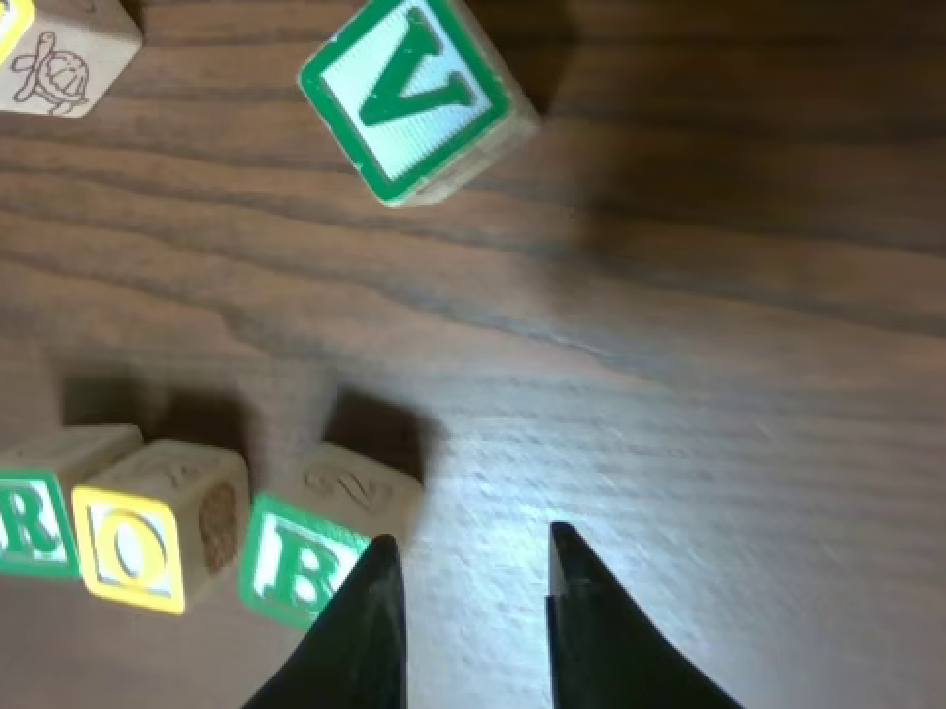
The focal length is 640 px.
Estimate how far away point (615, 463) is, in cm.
14.7
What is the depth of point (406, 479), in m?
0.161
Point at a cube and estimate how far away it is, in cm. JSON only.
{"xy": [408, 85], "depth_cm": 10.9}
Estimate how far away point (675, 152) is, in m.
0.128
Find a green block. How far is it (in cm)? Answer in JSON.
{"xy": [302, 550], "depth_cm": 13.9}
